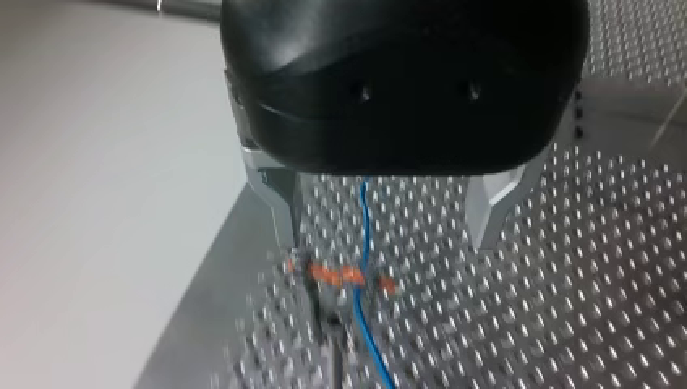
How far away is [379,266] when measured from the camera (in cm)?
38.0

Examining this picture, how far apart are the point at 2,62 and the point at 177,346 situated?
47.5cm

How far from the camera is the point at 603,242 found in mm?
398

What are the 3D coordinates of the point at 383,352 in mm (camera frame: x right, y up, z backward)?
(24, -100, -336)

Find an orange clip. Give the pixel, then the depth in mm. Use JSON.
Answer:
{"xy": [341, 276], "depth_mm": 373}

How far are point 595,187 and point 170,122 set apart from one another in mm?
410

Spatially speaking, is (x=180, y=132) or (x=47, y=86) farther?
(x=47, y=86)

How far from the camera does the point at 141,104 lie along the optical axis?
528 mm

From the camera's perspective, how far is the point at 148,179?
45.6 cm

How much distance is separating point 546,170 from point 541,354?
7.09 inches

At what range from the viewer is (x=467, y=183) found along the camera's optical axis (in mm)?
434

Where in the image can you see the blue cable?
(365,219)

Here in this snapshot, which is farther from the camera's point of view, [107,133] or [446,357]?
[107,133]

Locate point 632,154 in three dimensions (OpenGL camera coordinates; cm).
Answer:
(26.6, 4.7, -46.2)

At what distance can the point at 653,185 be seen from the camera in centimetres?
43.8

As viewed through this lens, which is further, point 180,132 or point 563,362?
point 180,132

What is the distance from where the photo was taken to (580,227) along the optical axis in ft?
1.335

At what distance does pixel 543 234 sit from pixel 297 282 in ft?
0.665

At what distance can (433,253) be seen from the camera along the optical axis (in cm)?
38.9
